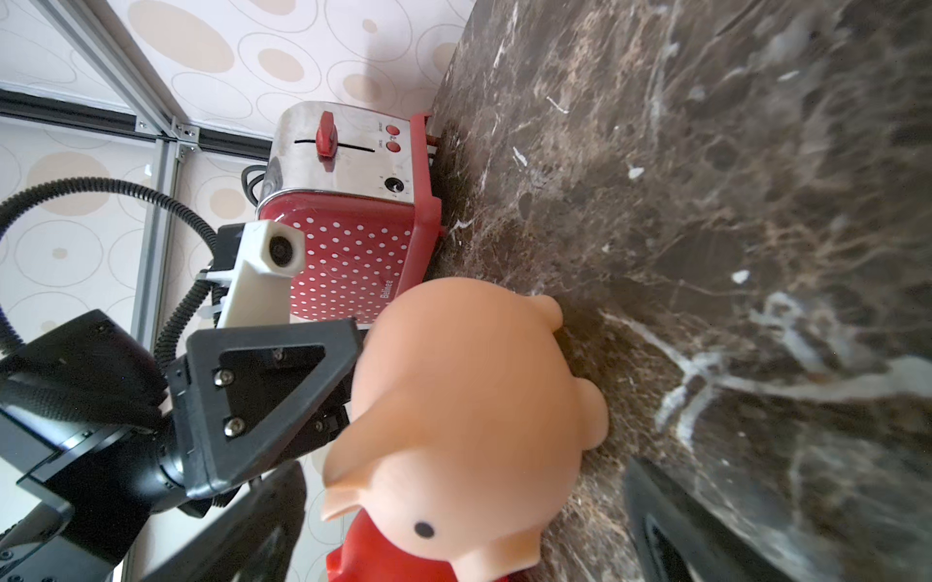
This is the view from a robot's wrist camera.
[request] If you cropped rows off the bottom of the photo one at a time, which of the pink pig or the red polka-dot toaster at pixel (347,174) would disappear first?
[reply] the pink pig
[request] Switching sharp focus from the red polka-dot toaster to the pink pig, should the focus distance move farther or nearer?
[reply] nearer
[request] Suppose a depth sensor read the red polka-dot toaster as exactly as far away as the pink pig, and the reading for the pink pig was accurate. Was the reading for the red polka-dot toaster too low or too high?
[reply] too low
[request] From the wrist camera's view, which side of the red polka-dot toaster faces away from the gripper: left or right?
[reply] left
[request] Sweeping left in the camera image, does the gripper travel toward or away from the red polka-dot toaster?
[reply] toward
